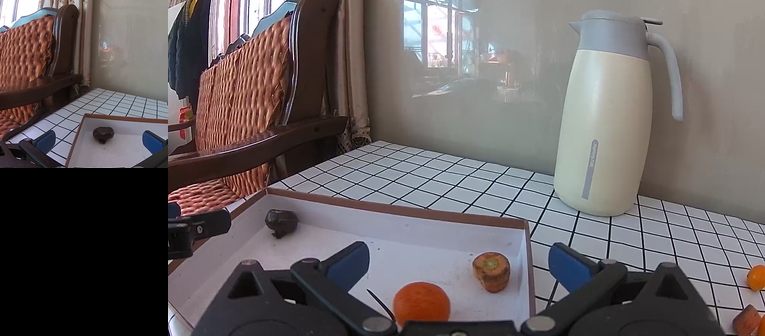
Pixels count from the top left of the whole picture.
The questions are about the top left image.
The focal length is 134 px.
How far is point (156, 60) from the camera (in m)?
0.530
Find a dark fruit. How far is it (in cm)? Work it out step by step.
Location: (103, 135)
Opposite edges: (95, 139), (111, 127)
Apparent size = √((111 - 95)² + (139 - 127)²) = 20 px
Real size ≈ 3.9 cm
Distance = focal length × real size / apparent size = 134 × 3.9 / 20 = 26.1 cm
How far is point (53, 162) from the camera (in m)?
0.067
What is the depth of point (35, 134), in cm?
26.8
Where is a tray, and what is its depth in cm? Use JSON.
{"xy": [135, 118], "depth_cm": 28.4}
